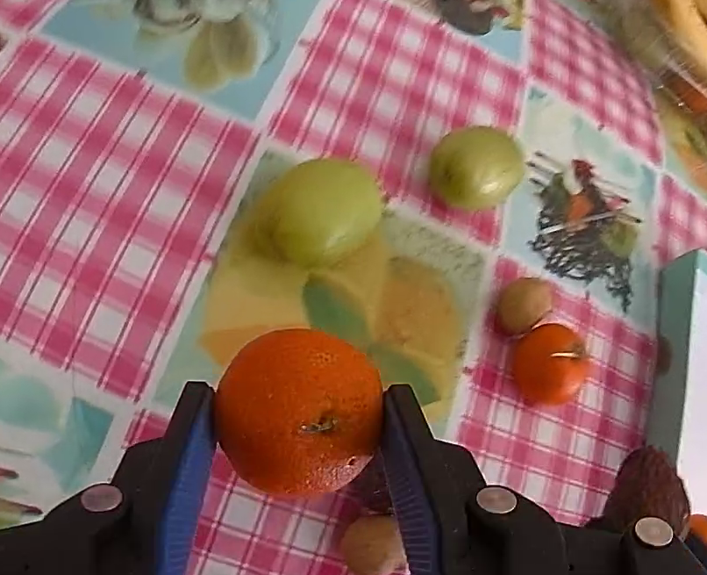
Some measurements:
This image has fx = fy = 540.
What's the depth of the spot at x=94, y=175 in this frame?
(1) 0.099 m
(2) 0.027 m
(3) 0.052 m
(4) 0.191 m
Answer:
4
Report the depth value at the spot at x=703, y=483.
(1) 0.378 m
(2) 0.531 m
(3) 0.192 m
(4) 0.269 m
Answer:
4
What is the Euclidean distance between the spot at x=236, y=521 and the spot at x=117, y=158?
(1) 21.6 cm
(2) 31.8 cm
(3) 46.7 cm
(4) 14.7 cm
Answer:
4
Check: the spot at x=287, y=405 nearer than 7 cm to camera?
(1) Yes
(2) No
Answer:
2
